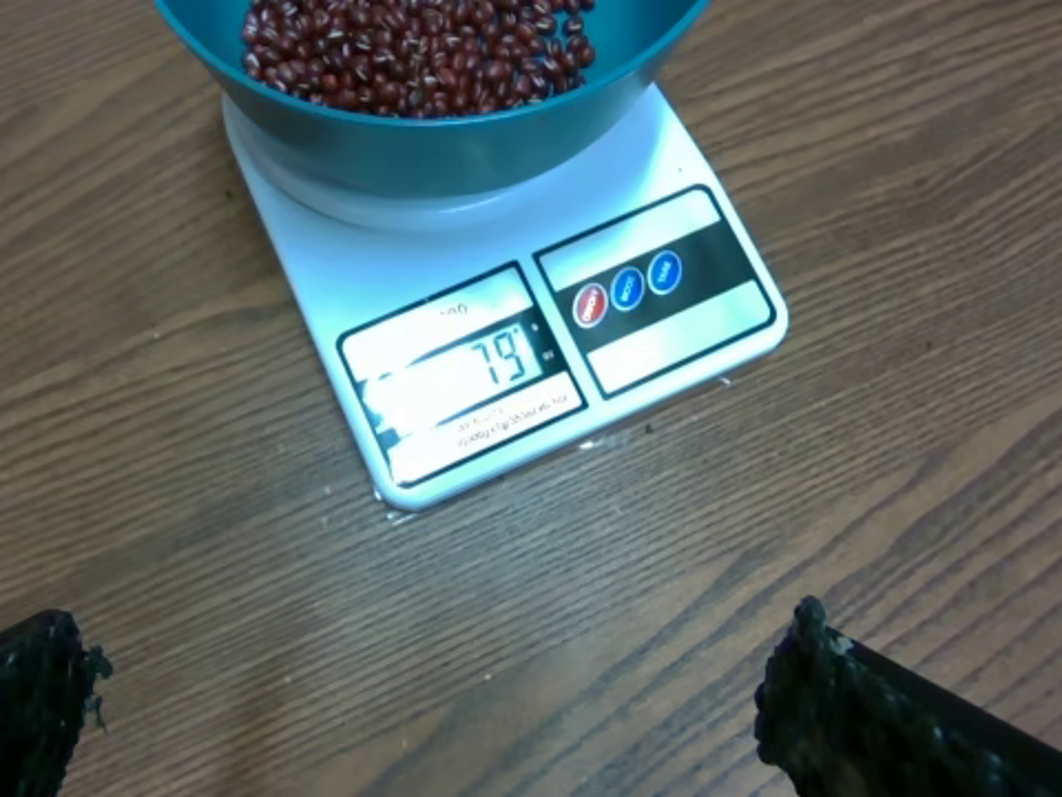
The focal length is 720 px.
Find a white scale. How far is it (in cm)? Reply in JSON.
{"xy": [523, 308], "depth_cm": 24.2}
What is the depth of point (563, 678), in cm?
22.6
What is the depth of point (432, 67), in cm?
23.4
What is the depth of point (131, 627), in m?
0.233
